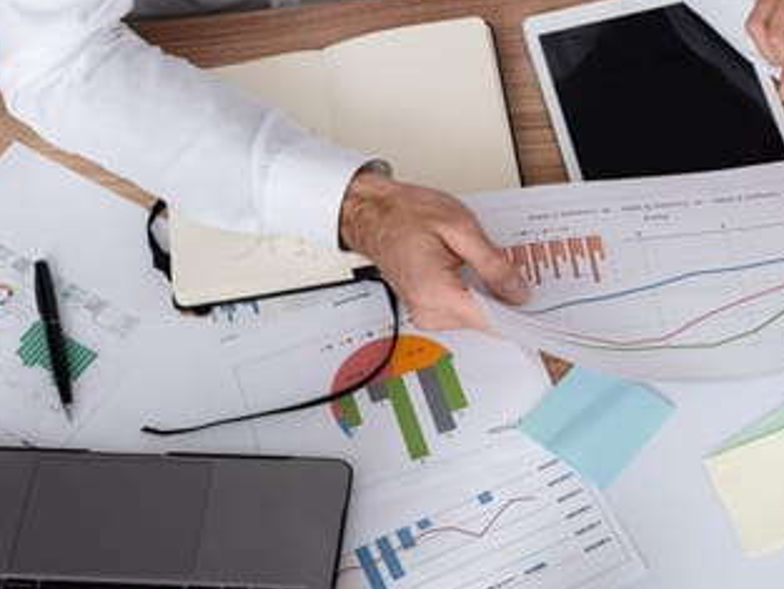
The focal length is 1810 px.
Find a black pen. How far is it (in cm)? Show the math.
Location: (53, 334)
Opposite edges: (41, 259), (71, 419)
Size in pixels = √((71 - 41)² + (419 - 259)²) = 163 px
Physical size ≈ 11.7 cm
Depth = focal length · physical size / size in pixels = 1810 · 11.7 / 163 = 129.9 cm
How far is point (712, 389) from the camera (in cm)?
128.8
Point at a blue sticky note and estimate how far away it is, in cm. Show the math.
Location: (597, 422)
Opposite edges: (522, 429), (670, 412)
Size in pixels = √((670 - 522)² + (429 - 412)²) = 149 px
Physical size ≈ 10.5 cm
Depth = focal length · physical size / size in pixels = 1810 · 10.5 / 149 = 127.6 cm
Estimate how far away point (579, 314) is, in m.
1.280
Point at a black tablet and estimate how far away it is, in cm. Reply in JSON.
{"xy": [652, 91], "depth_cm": 140.3}
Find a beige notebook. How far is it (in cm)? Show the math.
Location: (376, 116)
Opposite edges: (174, 286), (492, 43)
Size in pixels = √((492 - 174)² + (286 - 43)²) = 400 px
Physical size ≈ 30.5 cm
Depth = focal length · physical size / size in pixels = 1810 · 30.5 / 400 = 138.0 cm
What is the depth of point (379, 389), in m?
1.286
